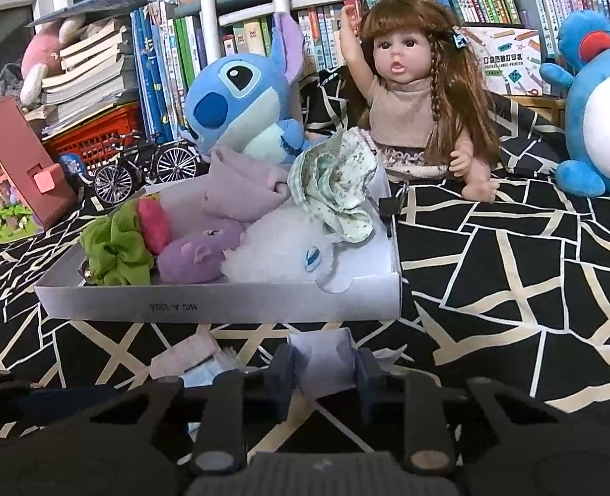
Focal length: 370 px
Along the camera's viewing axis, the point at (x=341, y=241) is 0.266 m out.
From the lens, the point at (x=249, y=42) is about 0.482 m away.
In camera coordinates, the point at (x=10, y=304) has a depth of 0.309 m.
